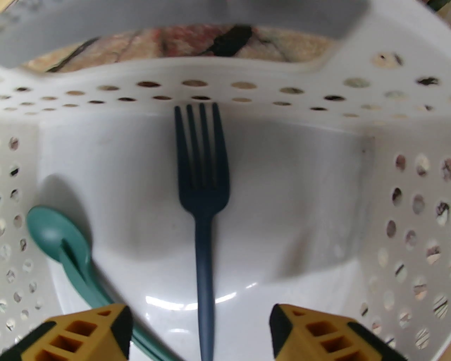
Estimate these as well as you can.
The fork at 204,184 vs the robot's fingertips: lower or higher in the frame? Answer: The fork at 204,184 is higher in the frame.
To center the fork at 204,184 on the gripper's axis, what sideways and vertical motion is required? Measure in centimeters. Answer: In the end effector's frame, pointing the fingers straight at the fork at 204,184 calls for a shift of 0.2cm left and 3.6cm up.
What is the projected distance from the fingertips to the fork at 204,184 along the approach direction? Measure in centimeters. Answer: In the gripper's forward direction, the gap from the tips to the fork at 204,184 measures 3.4cm.
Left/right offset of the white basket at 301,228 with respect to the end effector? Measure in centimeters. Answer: To be in line with the white basket at 301,228, the fingertips should slide 4.4cm right.
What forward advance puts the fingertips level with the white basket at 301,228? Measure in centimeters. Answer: The fingertips would draw even with the white basket at 301,228 after a forward move of 2.5cm.
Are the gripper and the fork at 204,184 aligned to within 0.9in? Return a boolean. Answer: False
